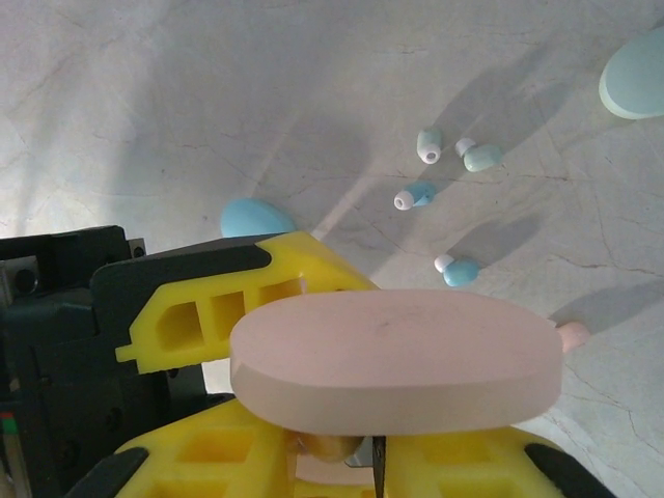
what is distance of the small pinkish earbud at pixel <330, 447> to the camera
[centimeters] -> 8.0 centimetres.
Which one is more in the foreground, the point at <623, 448> or the mint case at pixel <635, 76>? -> The mint case at pixel <635, 76>.
Taking 10 centimetres as the threshold, is the light blue case at pixel <254, 218> beyond it from the camera? (Y/N) -> Y.
